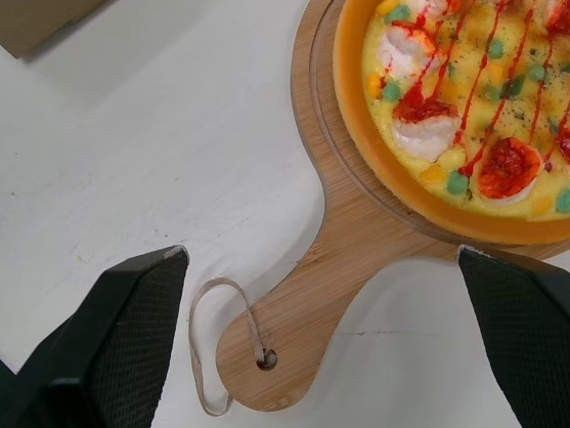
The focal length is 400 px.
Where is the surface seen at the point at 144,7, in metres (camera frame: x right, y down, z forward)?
(-0.075, -0.110, 0.215)

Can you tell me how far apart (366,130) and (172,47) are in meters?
0.113

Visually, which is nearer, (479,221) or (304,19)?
(479,221)

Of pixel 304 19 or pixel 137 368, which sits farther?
pixel 304 19

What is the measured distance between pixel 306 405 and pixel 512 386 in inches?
4.83

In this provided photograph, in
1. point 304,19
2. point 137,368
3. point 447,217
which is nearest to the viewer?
point 137,368

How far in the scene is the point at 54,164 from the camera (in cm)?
19.9

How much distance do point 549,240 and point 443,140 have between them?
2.58 inches

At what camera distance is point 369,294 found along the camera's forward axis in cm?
19.0

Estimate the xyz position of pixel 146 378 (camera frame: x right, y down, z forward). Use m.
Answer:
(-0.026, 0.031, 0.075)

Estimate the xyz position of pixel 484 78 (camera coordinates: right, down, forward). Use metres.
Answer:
(0.095, -0.064, 0.188)

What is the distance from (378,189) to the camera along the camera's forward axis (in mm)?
193

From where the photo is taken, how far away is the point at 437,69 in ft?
0.608

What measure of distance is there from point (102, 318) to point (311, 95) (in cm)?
16.8

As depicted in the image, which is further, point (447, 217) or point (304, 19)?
point (304, 19)

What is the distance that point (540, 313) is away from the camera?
0.070 metres

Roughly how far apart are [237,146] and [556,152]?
0.152 metres

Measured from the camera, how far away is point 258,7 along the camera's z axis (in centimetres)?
22.2

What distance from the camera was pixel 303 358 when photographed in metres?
0.182

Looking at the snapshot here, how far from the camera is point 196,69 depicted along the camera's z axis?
0.213 m

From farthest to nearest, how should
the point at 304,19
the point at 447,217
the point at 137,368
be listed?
the point at 304,19
the point at 447,217
the point at 137,368

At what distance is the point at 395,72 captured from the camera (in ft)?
0.609
